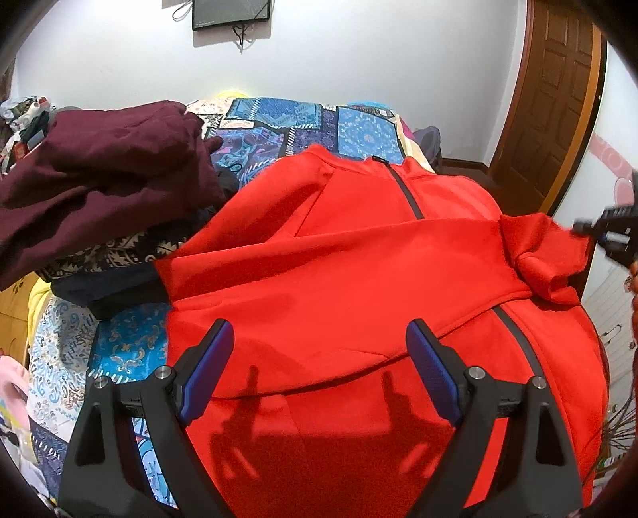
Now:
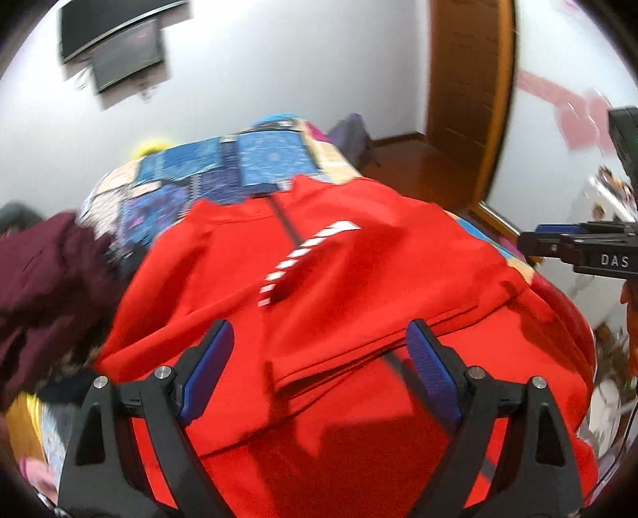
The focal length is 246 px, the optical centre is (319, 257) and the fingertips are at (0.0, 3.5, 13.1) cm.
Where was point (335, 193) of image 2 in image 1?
[446, 181]
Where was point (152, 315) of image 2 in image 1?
[253, 229]
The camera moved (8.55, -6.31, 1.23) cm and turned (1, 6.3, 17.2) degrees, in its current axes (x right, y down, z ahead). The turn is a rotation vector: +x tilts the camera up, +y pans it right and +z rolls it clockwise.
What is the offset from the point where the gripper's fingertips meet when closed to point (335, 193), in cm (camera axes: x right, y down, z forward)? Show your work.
In image 1: (446, 181)
Lens distortion: too large to triangulate
Estimated depth ≈ 30.5 cm
Right of the camera ≈ 2.0 cm
Down from the camera ≈ -8.1 cm
Offset = (right, down, depth) − fingertips = (2.0, -8.1, 30.5) − (0.0, 3.5, 13.1) = (2.0, -11.6, 17.4) cm
Between the fingers? no
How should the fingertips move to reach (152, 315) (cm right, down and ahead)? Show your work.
In image 1: (253, 229)
Lens distortion: too large to triangulate
Estimated depth ≈ 21.9 cm
Right of the camera ≈ -18.4 cm
Down from the camera ≈ 6.4 cm
Offset = (right, down, depth) − fingertips = (-18.4, 6.4, 21.9) − (0.0, 3.5, 13.1) = (-18.4, 2.9, 8.8) cm
Between the fingers? no
